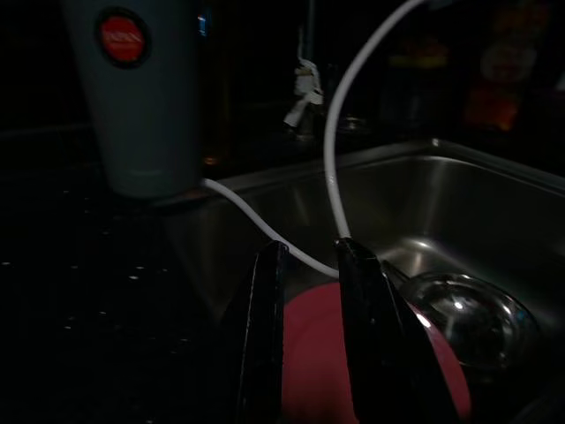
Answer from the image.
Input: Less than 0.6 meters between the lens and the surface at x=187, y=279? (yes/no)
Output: yes
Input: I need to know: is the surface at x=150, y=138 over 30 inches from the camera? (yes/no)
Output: no
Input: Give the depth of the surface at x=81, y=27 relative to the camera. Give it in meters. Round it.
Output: 0.32 meters
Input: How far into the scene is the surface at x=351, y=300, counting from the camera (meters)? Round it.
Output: 0.08 meters
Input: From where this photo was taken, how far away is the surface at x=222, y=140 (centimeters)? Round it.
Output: 48 centimeters
